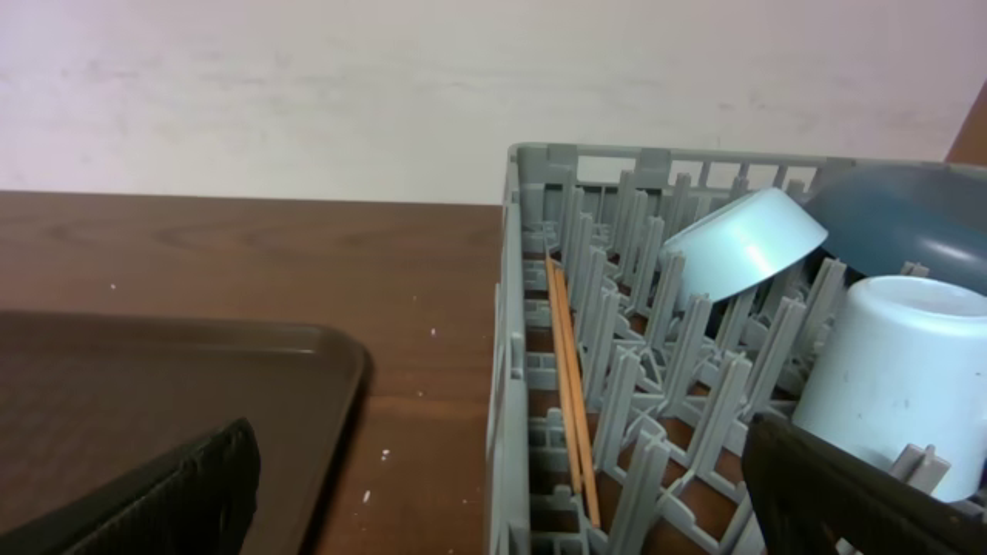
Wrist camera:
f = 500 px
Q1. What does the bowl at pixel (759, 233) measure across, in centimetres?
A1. Somewhere near 5.6cm.

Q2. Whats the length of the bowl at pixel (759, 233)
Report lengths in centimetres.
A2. Somewhere around 9.1cm.

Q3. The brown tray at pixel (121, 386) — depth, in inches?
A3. 13.1in.

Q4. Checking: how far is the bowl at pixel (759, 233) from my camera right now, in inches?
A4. Estimated at 12.9in.

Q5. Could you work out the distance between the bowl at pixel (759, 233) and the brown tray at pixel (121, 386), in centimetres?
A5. They're about 43.7cm apart.

